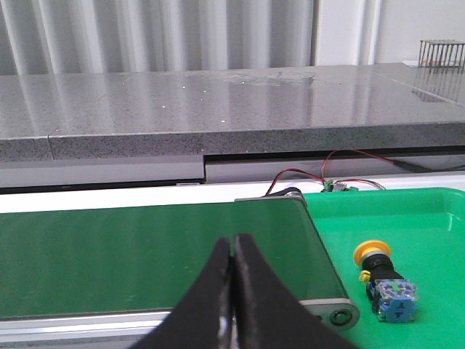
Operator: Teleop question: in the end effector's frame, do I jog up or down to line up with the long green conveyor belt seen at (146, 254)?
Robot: Down.
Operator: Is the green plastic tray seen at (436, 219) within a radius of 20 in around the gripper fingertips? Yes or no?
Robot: Yes.
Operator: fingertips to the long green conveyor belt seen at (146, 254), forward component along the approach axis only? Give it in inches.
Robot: Approximately 4.7 in.
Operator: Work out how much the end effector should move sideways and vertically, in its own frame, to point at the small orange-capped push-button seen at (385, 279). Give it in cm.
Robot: 11.1 cm to the right and 9.9 cm down.
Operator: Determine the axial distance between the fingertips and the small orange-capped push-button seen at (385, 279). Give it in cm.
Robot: Approximately 11.7 cm.
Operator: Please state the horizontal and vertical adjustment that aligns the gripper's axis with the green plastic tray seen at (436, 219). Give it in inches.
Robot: 8.5 in to the right and 4.5 in down.
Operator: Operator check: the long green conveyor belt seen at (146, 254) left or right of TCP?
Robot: Left.
